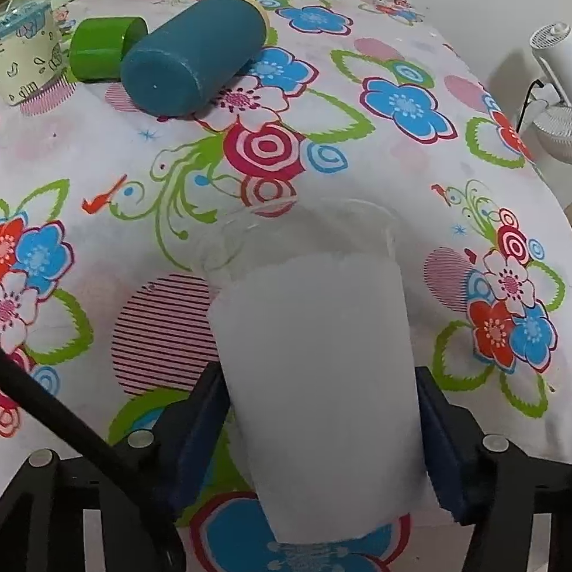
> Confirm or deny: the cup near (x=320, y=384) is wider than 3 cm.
yes
